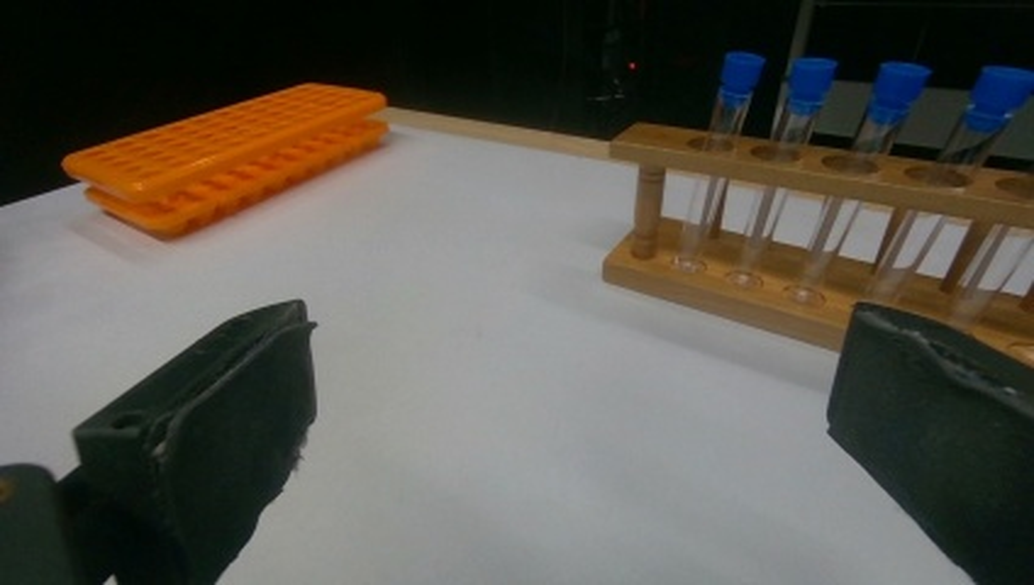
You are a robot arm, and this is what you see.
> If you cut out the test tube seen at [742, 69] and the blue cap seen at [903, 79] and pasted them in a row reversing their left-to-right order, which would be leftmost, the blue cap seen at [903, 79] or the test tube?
the blue cap
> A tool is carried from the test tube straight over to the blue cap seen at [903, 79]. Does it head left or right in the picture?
right
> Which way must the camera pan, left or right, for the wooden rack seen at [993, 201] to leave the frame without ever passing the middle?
left
